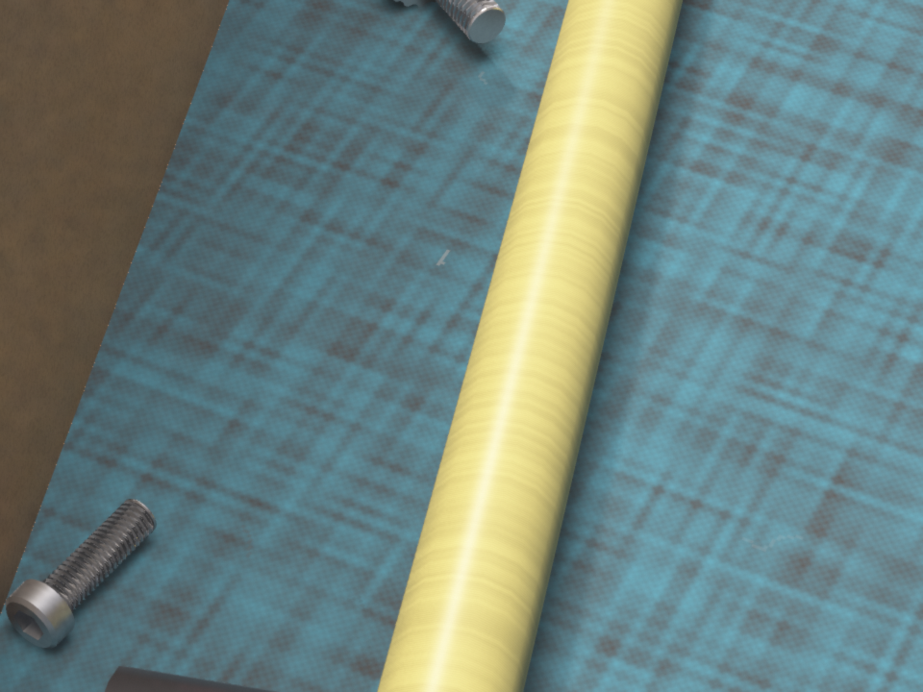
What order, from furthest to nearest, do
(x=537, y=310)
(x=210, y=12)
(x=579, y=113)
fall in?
(x=210, y=12) → (x=579, y=113) → (x=537, y=310)

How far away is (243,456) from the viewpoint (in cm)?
52.9

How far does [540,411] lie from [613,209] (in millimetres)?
61

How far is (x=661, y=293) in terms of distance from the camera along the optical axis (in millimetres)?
560

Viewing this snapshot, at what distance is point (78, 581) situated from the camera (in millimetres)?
495

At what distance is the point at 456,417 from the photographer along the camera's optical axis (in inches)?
20.07

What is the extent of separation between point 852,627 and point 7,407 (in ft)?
0.52

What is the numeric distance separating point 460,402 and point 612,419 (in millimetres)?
38

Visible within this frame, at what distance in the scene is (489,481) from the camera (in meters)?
0.49

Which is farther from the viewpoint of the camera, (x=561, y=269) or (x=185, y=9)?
(x=185, y=9)

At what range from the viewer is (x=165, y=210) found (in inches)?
22.71

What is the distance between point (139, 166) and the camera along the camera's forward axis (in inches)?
22.14

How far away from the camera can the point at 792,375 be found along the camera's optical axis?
21.43 inches

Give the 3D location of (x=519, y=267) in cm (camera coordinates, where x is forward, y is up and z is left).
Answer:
(53.1, 1.5, -1.1)

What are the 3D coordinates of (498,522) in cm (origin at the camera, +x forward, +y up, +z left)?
(48.4, -3.1, -0.7)

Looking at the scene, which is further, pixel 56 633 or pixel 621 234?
pixel 621 234

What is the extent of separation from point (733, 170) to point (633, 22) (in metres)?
0.04

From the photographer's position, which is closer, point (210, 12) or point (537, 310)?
point (537, 310)

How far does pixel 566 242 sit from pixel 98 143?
9.3cm

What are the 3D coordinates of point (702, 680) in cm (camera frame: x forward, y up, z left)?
(49.1, -6.1, -4.4)

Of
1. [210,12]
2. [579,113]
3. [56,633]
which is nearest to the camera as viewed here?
[56,633]

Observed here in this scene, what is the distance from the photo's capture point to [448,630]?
0.47 meters

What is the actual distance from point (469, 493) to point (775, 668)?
64 millimetres
